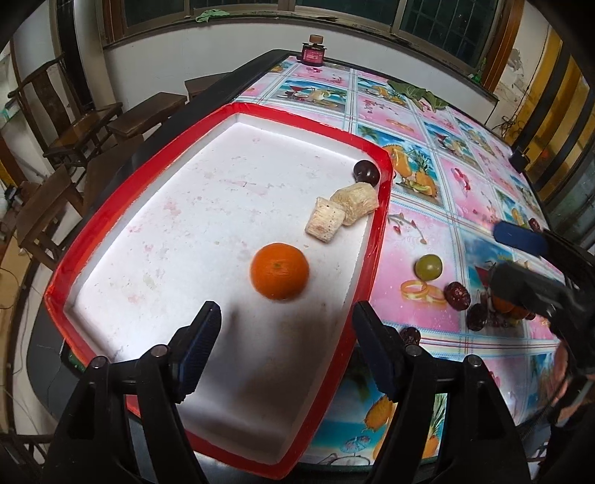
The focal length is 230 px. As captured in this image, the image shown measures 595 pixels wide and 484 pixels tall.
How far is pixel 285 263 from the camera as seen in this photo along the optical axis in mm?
134

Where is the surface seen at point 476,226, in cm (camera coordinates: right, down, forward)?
(25.1, -2.3, 22.5)

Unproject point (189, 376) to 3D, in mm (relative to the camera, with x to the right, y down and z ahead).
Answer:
(-35, 48, 68)

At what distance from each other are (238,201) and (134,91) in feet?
6.27

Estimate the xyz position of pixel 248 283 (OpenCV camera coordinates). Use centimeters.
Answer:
(-2.6, 2.7, 15.6)

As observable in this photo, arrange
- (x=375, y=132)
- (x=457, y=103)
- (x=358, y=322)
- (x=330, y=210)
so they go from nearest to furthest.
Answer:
(x=358, y=322) < (x=330, y=210) < (x=375, y=132) < (x=457, y=103)

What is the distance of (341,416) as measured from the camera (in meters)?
0.12

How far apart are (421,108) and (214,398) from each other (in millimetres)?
635

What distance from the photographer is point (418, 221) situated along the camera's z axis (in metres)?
0.21

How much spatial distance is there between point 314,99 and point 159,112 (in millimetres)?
856

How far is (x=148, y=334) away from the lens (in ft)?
0.42

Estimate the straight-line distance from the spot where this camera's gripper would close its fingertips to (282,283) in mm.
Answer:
12

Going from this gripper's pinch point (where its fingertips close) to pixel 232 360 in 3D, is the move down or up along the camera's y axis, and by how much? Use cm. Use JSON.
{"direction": "down", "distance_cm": 3.9}

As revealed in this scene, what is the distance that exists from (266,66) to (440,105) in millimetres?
470

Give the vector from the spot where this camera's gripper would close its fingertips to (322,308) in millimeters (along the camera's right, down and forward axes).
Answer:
(25, 10, 23)

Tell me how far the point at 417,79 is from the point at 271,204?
1.39m

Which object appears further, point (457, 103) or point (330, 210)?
point (457, 103)

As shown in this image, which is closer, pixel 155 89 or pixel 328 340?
pixel 328 340

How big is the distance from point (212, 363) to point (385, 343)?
0.344 ft

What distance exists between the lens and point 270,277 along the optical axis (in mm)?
133

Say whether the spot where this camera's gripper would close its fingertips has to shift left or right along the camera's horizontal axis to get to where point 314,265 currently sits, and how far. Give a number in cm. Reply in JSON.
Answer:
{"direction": "right", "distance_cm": 2.2}

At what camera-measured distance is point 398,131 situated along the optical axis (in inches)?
12.24

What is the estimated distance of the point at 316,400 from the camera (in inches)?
4.26

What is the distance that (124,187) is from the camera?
15.7cm

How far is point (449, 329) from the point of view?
0.506 feet

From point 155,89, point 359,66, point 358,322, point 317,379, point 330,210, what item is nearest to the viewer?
point 358,322

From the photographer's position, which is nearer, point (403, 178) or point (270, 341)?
point (270, 341)
